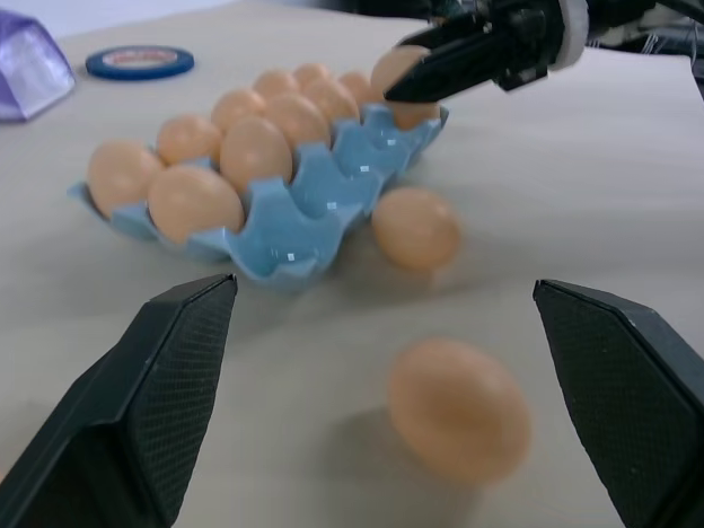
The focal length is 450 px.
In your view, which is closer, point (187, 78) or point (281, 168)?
point (281, 168)

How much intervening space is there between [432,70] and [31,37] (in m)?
0.356

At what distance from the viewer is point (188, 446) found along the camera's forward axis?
75 mm

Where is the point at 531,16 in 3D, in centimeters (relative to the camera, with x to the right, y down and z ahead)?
(9.1, -12.6, 22.4)

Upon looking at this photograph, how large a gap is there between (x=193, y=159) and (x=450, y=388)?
17.7 centimetres

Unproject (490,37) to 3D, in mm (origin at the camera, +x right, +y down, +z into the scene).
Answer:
(74, -122, 239)

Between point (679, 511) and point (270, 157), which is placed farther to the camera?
point (270, 157)

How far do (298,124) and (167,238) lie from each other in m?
0.103

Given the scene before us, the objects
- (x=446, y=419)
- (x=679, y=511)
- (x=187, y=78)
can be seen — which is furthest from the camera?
(x=187, y=78)

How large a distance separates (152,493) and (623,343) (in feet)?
0.246

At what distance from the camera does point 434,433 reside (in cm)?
13.5

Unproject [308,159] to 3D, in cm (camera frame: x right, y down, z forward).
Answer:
(-2.4, -5.7, 24.3)

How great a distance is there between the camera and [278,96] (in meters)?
0.275

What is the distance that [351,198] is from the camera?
0.240 m

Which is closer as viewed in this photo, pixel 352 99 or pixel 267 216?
pixel 267 216

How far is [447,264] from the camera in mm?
230

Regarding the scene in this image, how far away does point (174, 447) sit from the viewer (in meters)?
0.069

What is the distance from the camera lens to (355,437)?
0.492ft

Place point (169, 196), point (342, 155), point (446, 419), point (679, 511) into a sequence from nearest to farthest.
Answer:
point (679, 511), point (446, 419), point (169, 196), point (342, 155)

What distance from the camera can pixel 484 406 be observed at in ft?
0.441

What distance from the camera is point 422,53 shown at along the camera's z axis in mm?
266

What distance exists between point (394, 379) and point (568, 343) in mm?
73

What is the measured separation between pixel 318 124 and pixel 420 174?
0.279 feet
